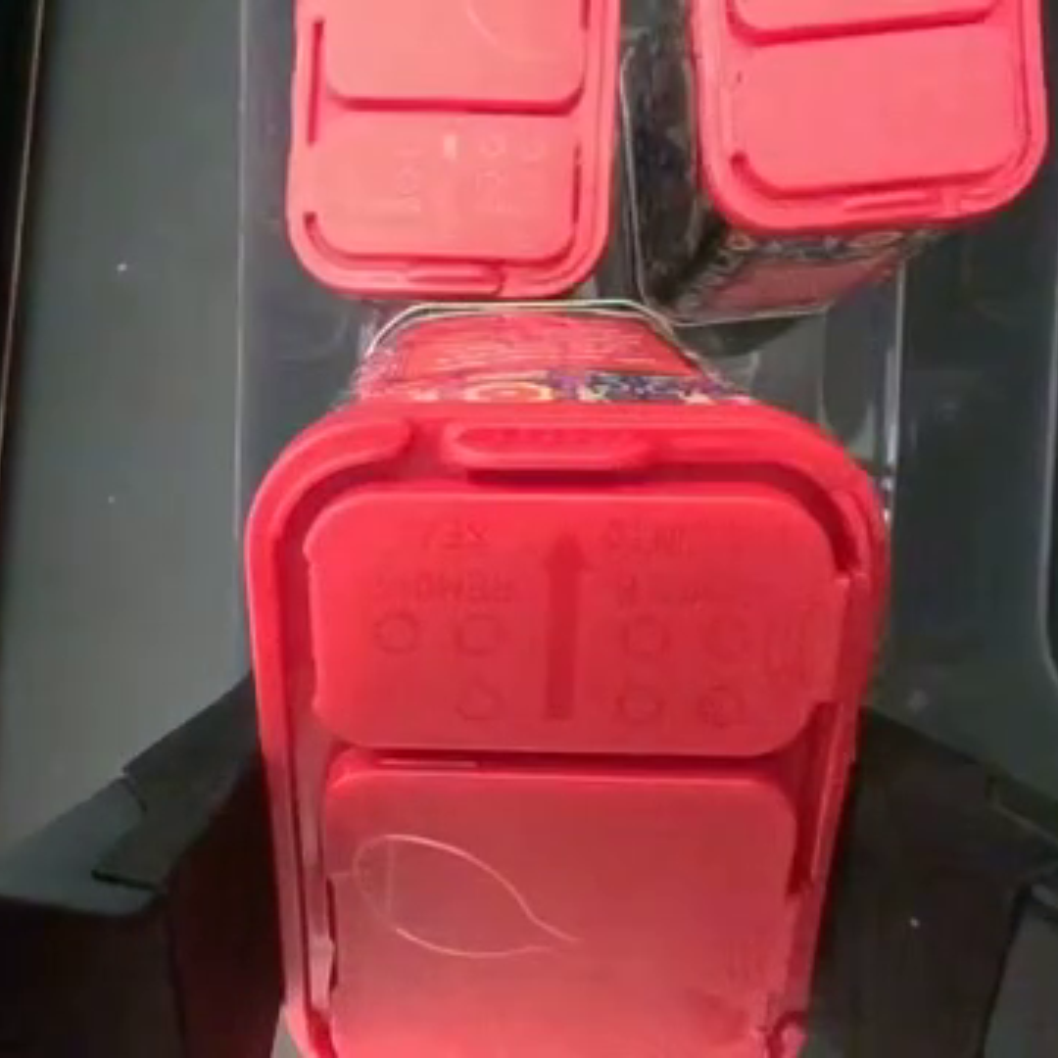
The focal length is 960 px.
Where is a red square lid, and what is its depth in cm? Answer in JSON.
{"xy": [456, 92], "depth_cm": 13.2}
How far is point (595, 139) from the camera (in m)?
0.132
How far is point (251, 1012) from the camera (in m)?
0.079
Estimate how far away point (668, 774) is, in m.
0.072
